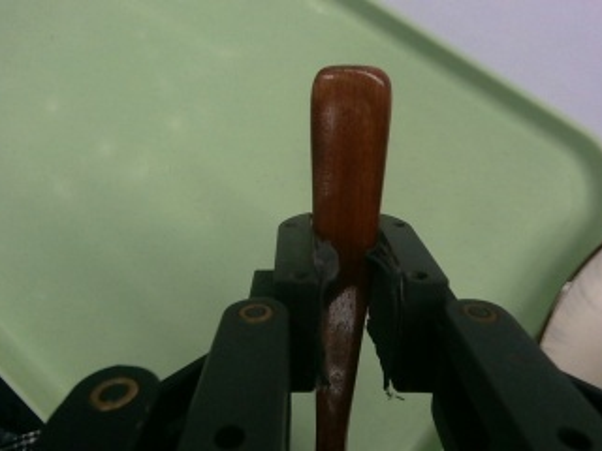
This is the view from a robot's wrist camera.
The spoon at (347, 188) to the tray at (96, 170), how far in centimetres? 19.2 cm
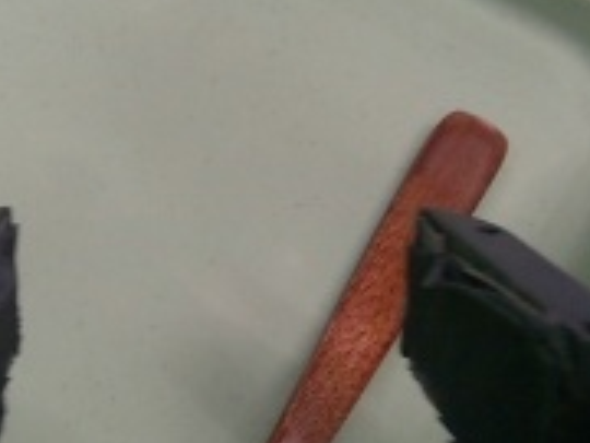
The wooden spoon at (345, 372) to the spot at (401, 24), how far in centimetres? 9.2 cm
